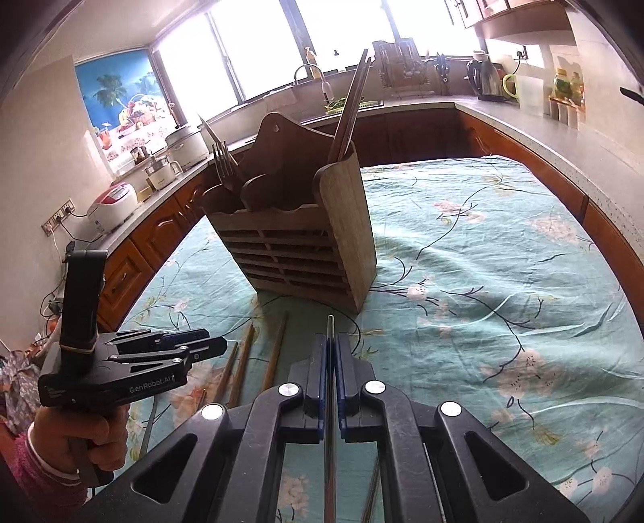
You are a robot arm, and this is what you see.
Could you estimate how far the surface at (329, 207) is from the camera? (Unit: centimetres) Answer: 15.8 centimetres
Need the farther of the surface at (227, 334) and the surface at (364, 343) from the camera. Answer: The surface at (227, 334)
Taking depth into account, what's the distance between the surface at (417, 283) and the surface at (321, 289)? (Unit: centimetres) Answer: 9.2 centimetres
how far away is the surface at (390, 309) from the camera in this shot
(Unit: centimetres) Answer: 21.6 centimetres
